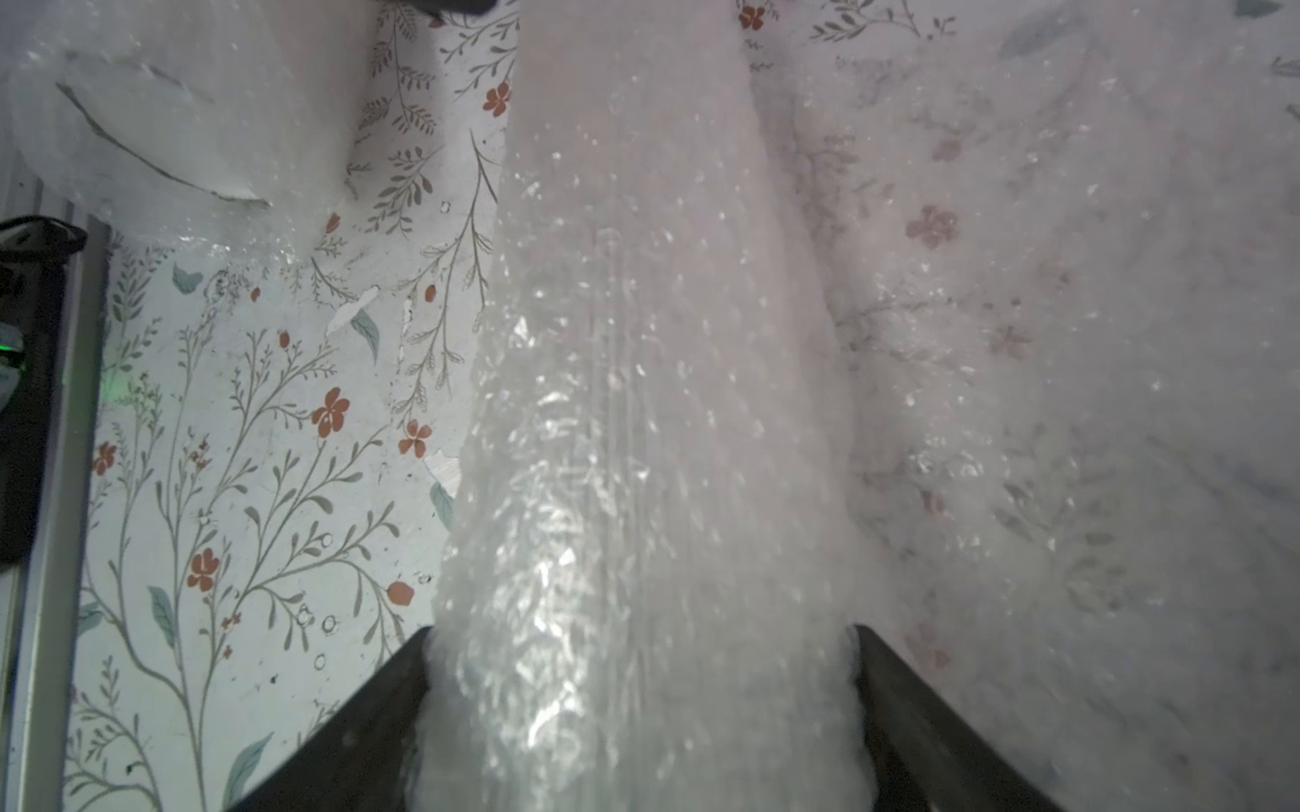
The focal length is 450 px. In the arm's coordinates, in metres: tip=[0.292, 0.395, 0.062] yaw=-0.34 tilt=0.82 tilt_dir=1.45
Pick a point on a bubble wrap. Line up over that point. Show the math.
Bubble wrap: at (183, 114)
Going straight down, the gripper lands at: (684, 625)
Gap right in the image ≈ -0.193 m
Gap up in the image ≈ 0.176 m
Image right, in the arm's axes = (cos(yaw), sin(yaw)) = (cos(-0.34), sin(-0.34)) = (0.943, -0.333)
Image up, in the arm's axes = (-sin(yaw), cos(yaw)) = (0.333, 0.943)
Move = gap right × image right + gap up × image up = -0.193 × (0.943, -0.333) + 0.176 × (0.333, 0.943) = (-0.123, 0.230) m
New position = tip + move = (0.292, 0.395) + (-0.123, 0.230) = (0.169, 0.625) m
Distance to move = √((-0.123)² + 0.230²) = 0.261 m
Lined up already (within 0.02 m)? 0.261 ≥ 0.02, so no
